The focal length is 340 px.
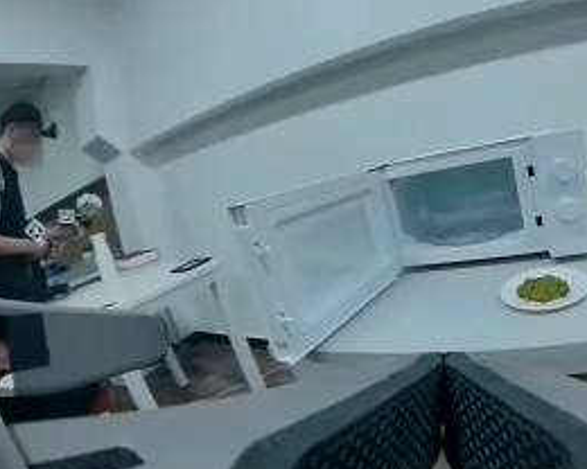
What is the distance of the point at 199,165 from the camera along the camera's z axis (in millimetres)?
2264

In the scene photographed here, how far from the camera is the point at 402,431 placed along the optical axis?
9.0cm

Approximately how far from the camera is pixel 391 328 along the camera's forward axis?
544 mm

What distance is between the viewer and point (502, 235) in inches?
25.21

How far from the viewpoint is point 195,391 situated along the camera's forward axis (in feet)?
7.17

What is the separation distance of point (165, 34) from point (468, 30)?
1.82 metres

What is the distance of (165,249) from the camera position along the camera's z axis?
9.098 ft

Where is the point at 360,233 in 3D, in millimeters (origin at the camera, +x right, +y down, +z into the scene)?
(128, -1, 680)

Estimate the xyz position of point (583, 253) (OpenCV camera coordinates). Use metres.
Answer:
(0.522, 0.056, 0.479)

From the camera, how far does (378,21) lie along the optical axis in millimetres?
1167

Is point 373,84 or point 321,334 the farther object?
point 373,84

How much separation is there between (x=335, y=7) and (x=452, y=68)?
1.866ft

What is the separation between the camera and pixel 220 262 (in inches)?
64.67

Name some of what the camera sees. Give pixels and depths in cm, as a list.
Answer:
- plate (542, 289): 43.8 cm

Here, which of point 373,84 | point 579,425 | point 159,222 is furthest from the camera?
point 159,222

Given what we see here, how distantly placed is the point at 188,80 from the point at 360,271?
5.795ft

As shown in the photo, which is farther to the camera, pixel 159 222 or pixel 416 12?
pixel 159 222

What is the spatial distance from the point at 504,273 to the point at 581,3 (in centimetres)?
112.2
